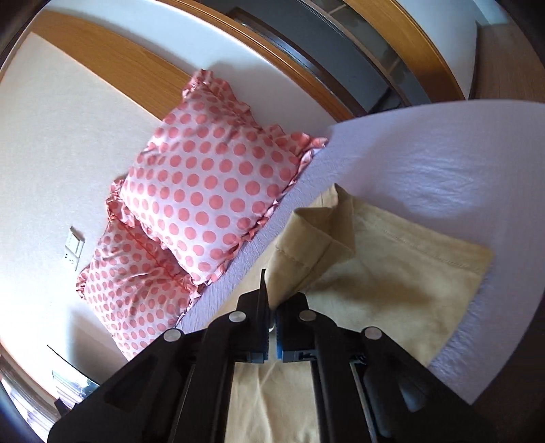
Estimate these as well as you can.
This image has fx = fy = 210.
Need to know if the point at <126, 203> is further from the camera than the point at <400, 137>. Write 1 for yes and 0 for no.
=> 1
the point at <174, 322> vs the point at <306, 317>, which is further away
=> point at <174, 322>
Compute the depth of the point at <153, 275> in camera coordinates. Report lengths in centimeters. Number only.
=> 54.7
what is distance between the point at <306, 317> and the point at <153, 275>
Report lengths in centimeters. Number only.
=> 60.9
If I'm looking through this camera, how far away is the point at <286, 382>? Report lengths in centimeters. Number only.
=> 13.7
Find the real distance, not the image one, between the point at <126, 203> and the point at <174, 322>. Report lengths in centimeters. Number only.
=> 35.4
